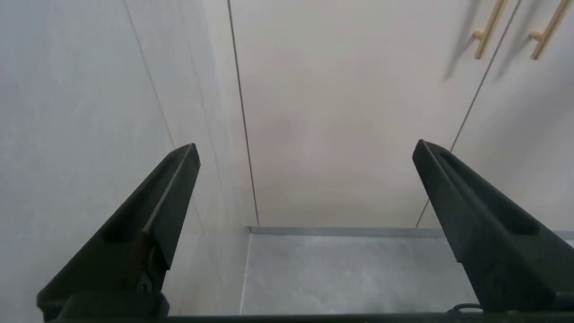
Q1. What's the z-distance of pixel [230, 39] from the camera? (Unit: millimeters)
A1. 432 mm

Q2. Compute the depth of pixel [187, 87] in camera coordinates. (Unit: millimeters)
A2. 355 mm

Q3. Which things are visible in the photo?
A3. Pale cabinet doors, gold-coloured handles, a grey surface, a pale side panel, black gripper jaws and a bit of black cable.

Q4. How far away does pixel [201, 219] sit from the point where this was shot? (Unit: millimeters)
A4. 406 mm

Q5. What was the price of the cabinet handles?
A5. The photo cannot show that.

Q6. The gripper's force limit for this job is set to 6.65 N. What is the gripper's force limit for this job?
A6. 6.65 N.

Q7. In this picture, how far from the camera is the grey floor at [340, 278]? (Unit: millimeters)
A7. 717 mm

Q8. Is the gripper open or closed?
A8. The gripper is open, with its two jaws set wide apart.

